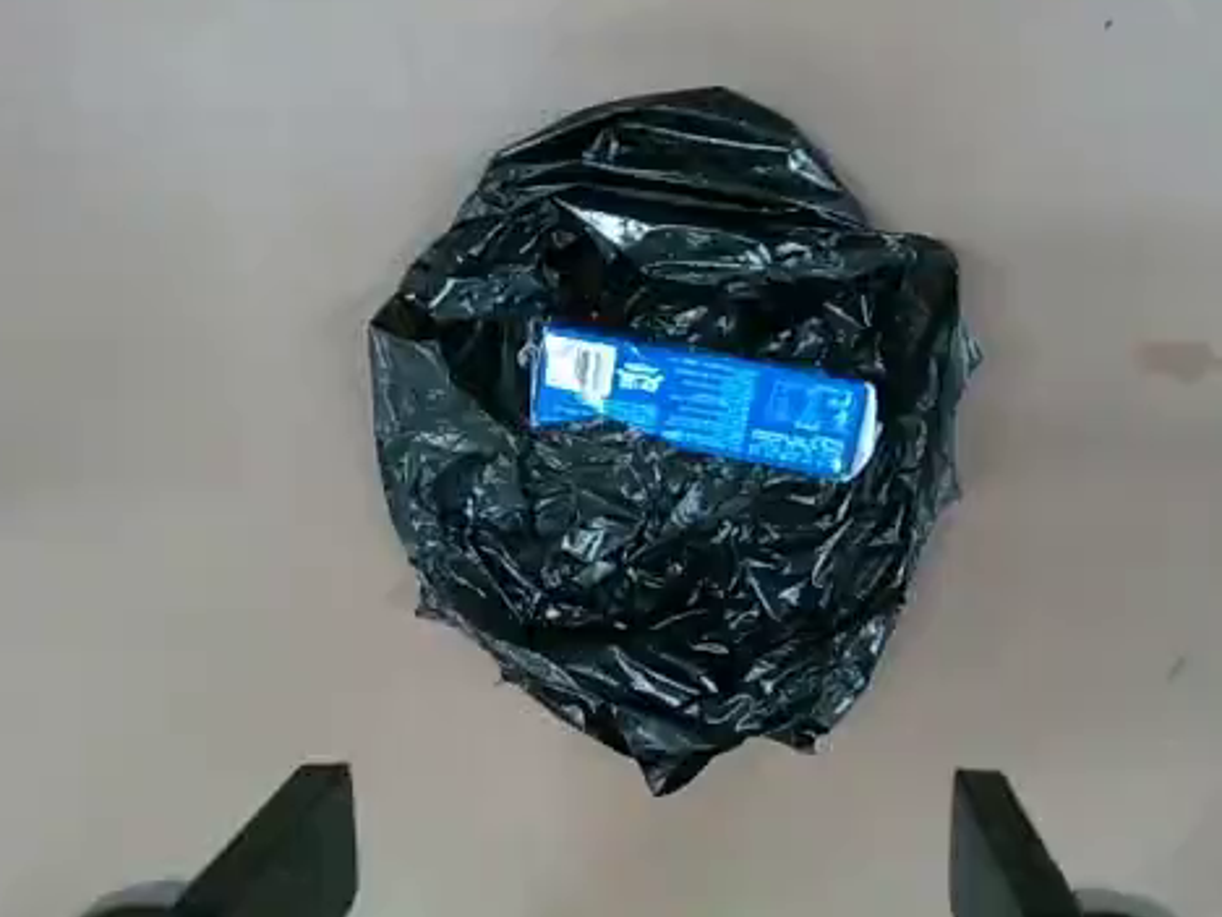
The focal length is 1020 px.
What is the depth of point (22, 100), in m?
0.54
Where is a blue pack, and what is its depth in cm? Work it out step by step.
Pixel: (701, 398)
Opposite edges: (530, 370), (879, 436)
Size in pixels = sqrt((879 - 530)**2 + (436 - 370)**2) = 355 px
Actual size ~ 18.9 cm
Distance = focal length * actual size / size in pixels = 1020 * 18.9 / 355 = 54.3 cm
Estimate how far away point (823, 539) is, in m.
0.62
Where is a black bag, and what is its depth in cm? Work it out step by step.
Pixel: (659, 596)
Opposite edges: (437, 239), (905, 598)
Size in pixels = sqrt((905 - 437)**2 + (598 - 239)**2) = 590 px
Actual size ~ 32.9 cm
Distance = focal length * actual size / size in pixels = 1020 * 32.9 / 590 = 56.9 cm
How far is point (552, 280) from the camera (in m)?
0.54
